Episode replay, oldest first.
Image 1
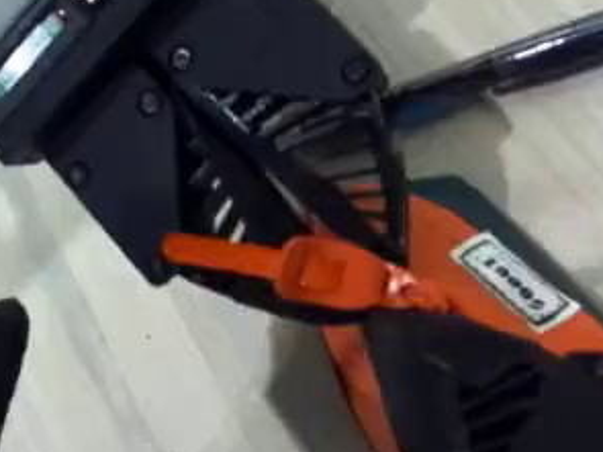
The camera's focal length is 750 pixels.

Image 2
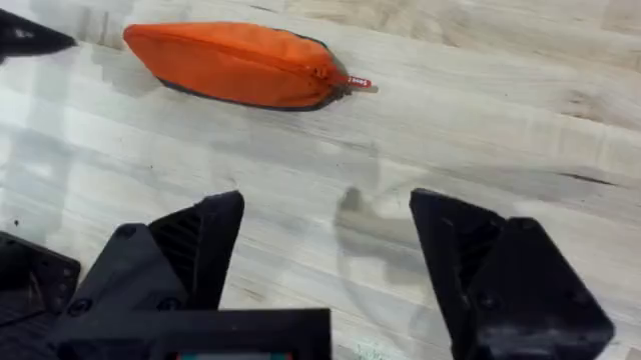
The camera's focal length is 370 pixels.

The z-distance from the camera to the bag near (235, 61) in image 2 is 13.9 inches.
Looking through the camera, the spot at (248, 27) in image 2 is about 15.0 inches away.
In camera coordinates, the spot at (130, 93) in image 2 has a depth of 18.9 inches.
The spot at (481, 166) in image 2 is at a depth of 15.4 inches.
